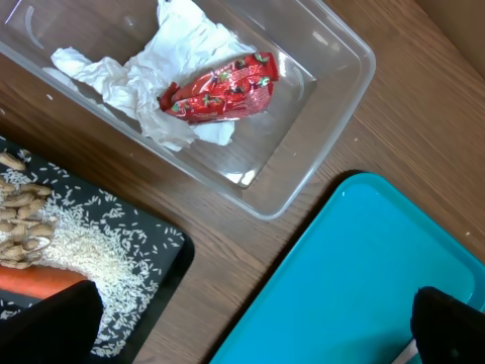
Query: In the real world, how wide is the red wrapper near (x=228, y=94), in millimetres?
Result: about 48 millimeters
Query: In the real world, how long is the red wrapper near (x=228, y=94), in millimetres?
Result: about 113 millimeters
Query: For the red wrapper near (x=228, y=94) and the black tray near (x=172, y=259), whose distance to the camera is larger?
Result: the black tray
Query: Tell me the distance between the carrot near (x=37, y=281) and the black tray near (x=172, y=259). In millimetres, please.
Result: about 130 millimeters
Query: What's the camera's distance to the carrot near (x=37, y=281), in millimetres?
Result: about 320 millimeters
